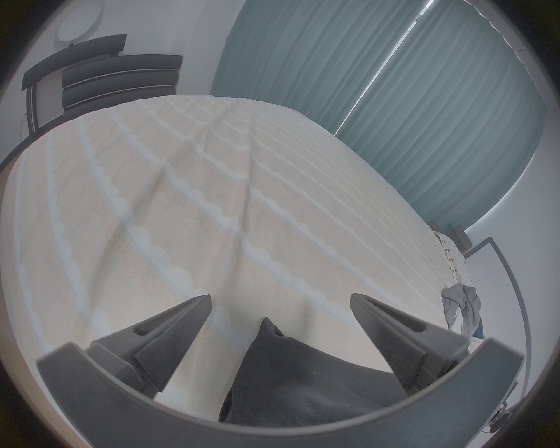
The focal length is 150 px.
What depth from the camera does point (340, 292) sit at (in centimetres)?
18.1

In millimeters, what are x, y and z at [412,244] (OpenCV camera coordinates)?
(461, 71, 418)

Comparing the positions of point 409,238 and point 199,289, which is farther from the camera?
point 409,238

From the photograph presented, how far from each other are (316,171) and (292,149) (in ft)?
0.30

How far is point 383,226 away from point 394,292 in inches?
7.92

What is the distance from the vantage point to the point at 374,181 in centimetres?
63.1

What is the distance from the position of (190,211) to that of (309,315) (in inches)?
6.83

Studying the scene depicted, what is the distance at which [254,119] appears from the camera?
0.42 m

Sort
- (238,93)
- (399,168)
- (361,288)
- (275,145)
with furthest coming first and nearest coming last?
1. (238,93)
2. (399,168)
3. (275,145)
4. (361,288)

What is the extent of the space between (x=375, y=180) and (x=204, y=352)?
0.82 m

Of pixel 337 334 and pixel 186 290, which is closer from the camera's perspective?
pixel 186 290

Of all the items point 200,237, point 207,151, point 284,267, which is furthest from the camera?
point 207,151

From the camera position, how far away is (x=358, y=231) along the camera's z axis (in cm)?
28.8

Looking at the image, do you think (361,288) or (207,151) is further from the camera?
(207,151)

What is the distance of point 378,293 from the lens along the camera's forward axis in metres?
0.21

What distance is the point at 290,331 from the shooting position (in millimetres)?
128

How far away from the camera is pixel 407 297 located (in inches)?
9.52

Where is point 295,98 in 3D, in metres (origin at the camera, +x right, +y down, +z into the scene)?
(0.150, -1.162, 1.151)

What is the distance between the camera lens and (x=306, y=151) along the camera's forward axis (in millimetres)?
422

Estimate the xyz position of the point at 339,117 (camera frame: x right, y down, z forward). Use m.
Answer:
(0.519, -0.925, 1.091)

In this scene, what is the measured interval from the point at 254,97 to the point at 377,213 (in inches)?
66.19

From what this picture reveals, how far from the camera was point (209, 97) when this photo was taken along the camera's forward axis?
1.293 feet

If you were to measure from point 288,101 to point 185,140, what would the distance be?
1.43 meters
